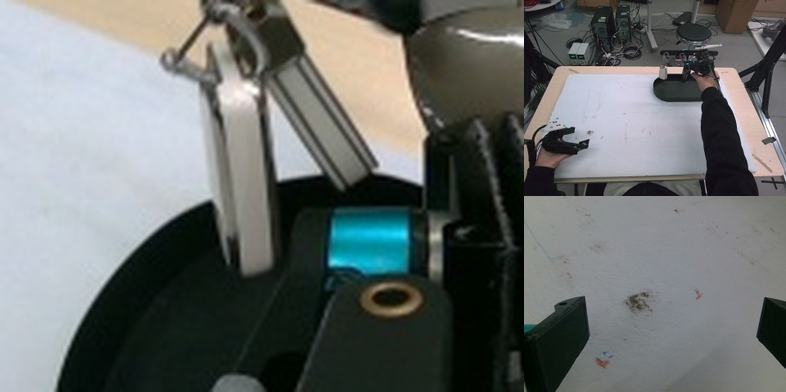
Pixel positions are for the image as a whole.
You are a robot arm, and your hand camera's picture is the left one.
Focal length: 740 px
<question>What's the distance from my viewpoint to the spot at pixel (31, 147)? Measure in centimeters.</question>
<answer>I'd say 35.3cm.</answer>
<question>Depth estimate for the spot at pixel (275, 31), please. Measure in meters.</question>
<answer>Depth: 0.177m.</answer>
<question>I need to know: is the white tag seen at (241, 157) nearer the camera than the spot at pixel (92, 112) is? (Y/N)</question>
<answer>Y</answer>
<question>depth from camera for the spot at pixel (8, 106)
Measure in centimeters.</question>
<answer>37.2cm or so.</answer>
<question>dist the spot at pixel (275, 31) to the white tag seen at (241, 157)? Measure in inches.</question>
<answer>Around 1.3in, point to point.</answer>
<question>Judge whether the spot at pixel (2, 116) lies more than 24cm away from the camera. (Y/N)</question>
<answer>Y</answer>
